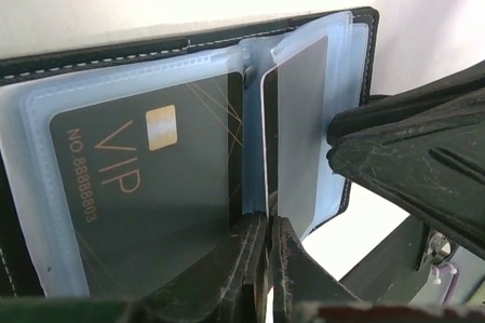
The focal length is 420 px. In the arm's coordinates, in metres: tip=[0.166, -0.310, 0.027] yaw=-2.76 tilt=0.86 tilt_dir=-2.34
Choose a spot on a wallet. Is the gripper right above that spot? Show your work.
Wallet: pixel (103, 164)
Going straight down, the gripper lands at: (233, 198)
Gap right in the image ≈ -0.049 m
Gap up in the image ≈ 0.042 m
Image right, in the arm's axes = (cos(yaw), sin(yaw)) = (cos(-2.76), sin(-2.76)) = (-0.928, -0.372)
Image up, in the arm's axes = (-sin(yaw), cos(yaw)) = (0.372, -0.928)
Move = gap right × image right + gap up × image up = -0.049 × (-0.928, -0.372) + 0.042 × (0.372, -0.928) = (0.061, -0.021) m
Target = tip + move = (0.166, -0.310) + (0.061, -0.021) = (0.227, -0.331) m
Distance to move = √(0.061² + (-0.021)²) = 0.065 m
Lined up (within 0.02 m)? 0.065 ≥ 0.02, so no
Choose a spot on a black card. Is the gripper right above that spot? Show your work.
Black card: pixel (149, 160)
Going straight down, the gripper lands at: (233, 198)
Gap right in the image ≈ -0.037 m
Gap up in the image ≈ 0.039 m
Image right, in the arm's axes = (cos(yaw), sin(yaw)) = (cos(-2.76), sin(-2.76)) = (-0.928, -0.372)
Image up, in the arm's axes = (-sin(yaw), cos(yaw)) = (0.372, -0.928)
Move = gap right × image right + gap up × image up = -0.037 × (-0.928, -0.372) + 0.039 × (0.372, -0.928) = (0.049, -0.022) m
Target = tip + move = (0.166, -0.310) + (0.049, -0.022) = (0.215, -0.332) m
Distance to move = √(0.049² + (-0.022)²) = 0.054 m
Lined up (within 0.02 m)? 0.054 ≥ 0.02, so no
